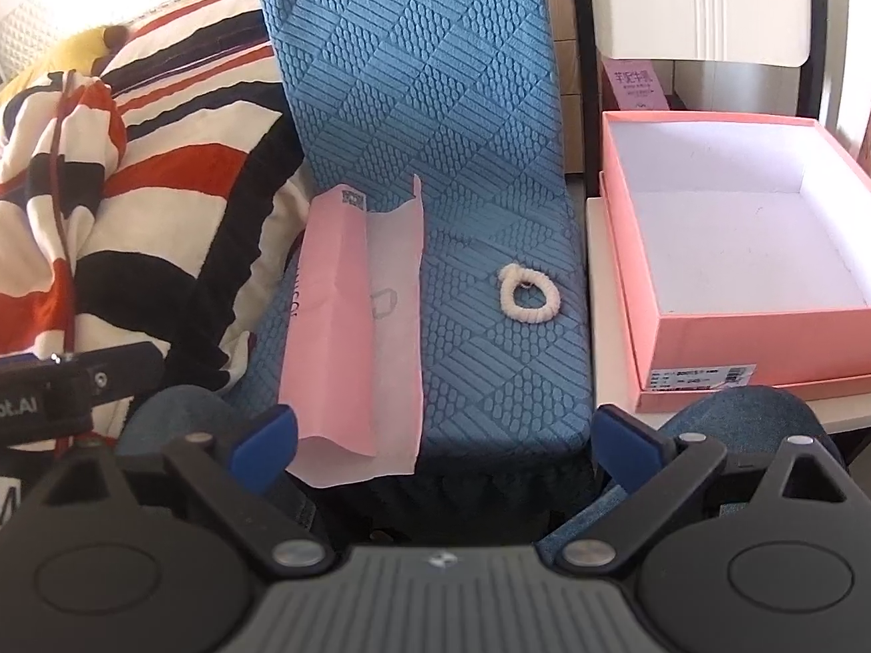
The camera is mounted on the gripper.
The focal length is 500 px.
**Question:** Am I right that the pink paper envelope at (350, 368) is wider than 8cm?
[A] No [B] Yes
**Answer:** B

**Question:** What's the camera depth reading for the pink paper envelope at (350, 368)?
[A] 87.5cm [B] 41.1cm [C] 19.3cm [D] 186.3cm
**Answer:** B

**Question:** At what distance from the camera does the blue textured cushion at (405, 10) appear?
[A] 34.9cm [B] 49.7cm [C] 17.2cm [D] 24.5cm
**Answer:** B

